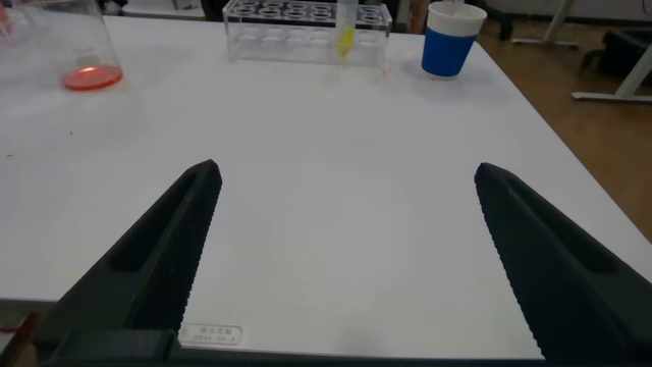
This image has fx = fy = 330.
The range from the camera to the point at [495, 98] is 46.2 cm.
From where the picture was taken, the point at [68, 248] is about 25.2 cm away.
Out of the point at [359, 152] and the point at [335, 286], the one further from the camera is the point at [359, 152].
Relative to the camera, the point at [313, 86] sits at a depth of 46.3 cm.
The point at [370, 270] lies at roughly 25.2 cm from the camera.
The z-distance from the camera to the point at [546, 76] is 223.1 cm.
As the crow flies, the point at [546, 76] to the point at [495, 98] is 227.0 cm.
